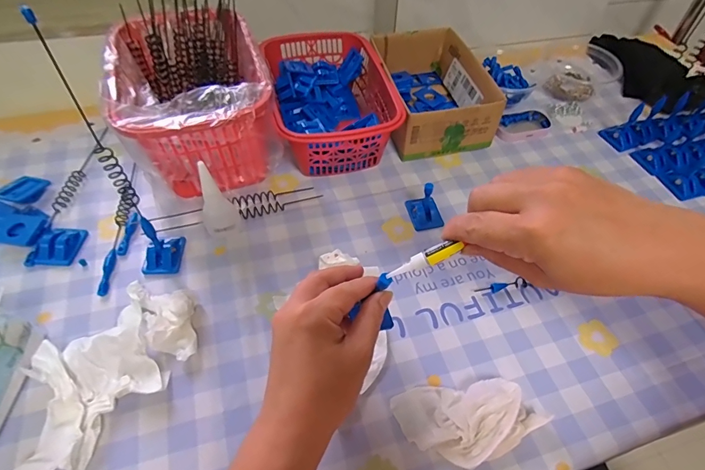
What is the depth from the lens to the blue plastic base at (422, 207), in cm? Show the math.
Edge pixels: (425, 183), (437, 228)
Actual size across the view ≈ 5.2 cm
Apparent size = √((437 − 425)² + (228 − 183)²) = 47 px
Focal length ≈ 390 px
Depth = focal length × actual size / apparent size = 390 × 5.2 / 47 = 43.1 cm
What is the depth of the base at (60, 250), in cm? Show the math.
Edge pixels: (24, 265), (87, 231)
Actual size across the view ≈ 7.3 cm
Apparent size = √((87 − 24)² + (265 − 231)²) = 72 px
Depth = focal length × actual size / apparent size = 390 × 7.3 / 72 = 39.5 cm
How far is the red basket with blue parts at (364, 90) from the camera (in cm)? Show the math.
Edge pixels: (273, 111), (407, 111)
Actual size across the view ≈ 17.1 cm
Apparent size = 407 − 273 = 134 px
Depth = focal length × actual size / apparent size = 390 × 17.1 / 134 = 49.8 cm
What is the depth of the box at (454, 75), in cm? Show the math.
Edge pixels: (431, 28), (457, 152)
Actual size across the view ≈ 17.0 cm
Apparent size = √((457 − 431)² + (152 − 28)²) = 127 px
Depth = focal length × actual size / apparent size = 390 × 17.0 / 127 = 52.2 cm
